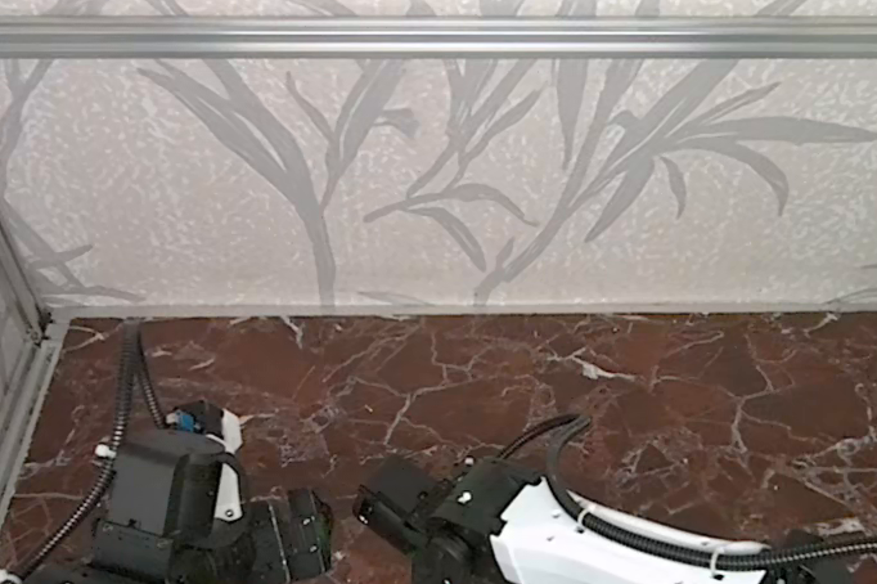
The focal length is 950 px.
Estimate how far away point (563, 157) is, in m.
1.111
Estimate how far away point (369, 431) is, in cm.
112.2
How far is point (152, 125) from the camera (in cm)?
106.9
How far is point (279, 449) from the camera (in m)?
1.103
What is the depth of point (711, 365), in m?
1.188
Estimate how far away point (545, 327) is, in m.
1.232
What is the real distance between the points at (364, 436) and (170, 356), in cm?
28.3
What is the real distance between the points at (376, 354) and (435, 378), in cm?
8.5
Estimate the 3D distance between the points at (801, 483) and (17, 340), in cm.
100.8
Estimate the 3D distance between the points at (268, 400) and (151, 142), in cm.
32.8
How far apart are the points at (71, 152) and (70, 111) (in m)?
0.053
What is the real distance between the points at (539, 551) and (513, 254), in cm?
66.0
